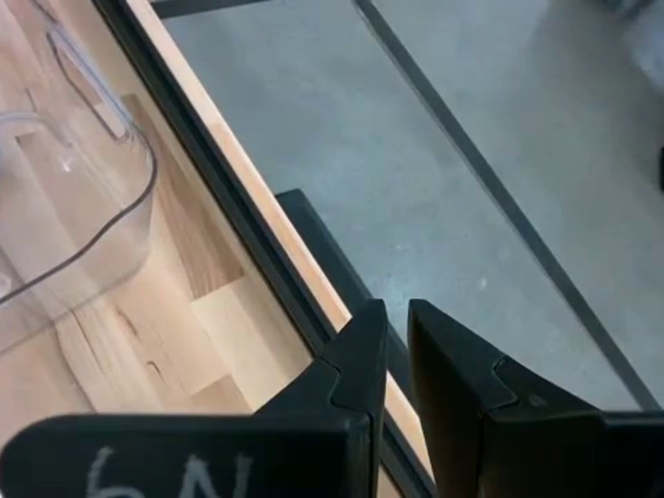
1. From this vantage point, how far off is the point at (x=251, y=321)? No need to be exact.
It's roughly 0.32 m from the lens.
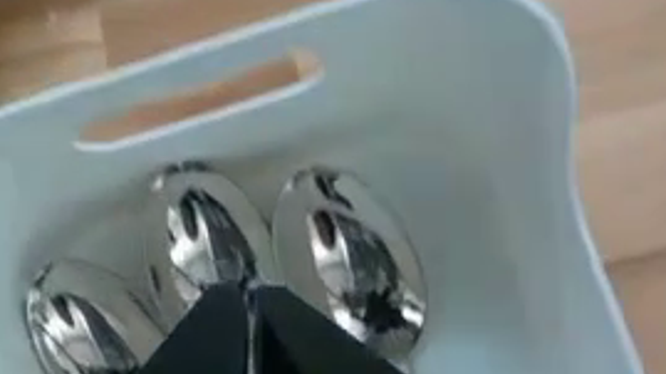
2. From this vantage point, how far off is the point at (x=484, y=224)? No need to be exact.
It's roughly 0.22 m from the lens.
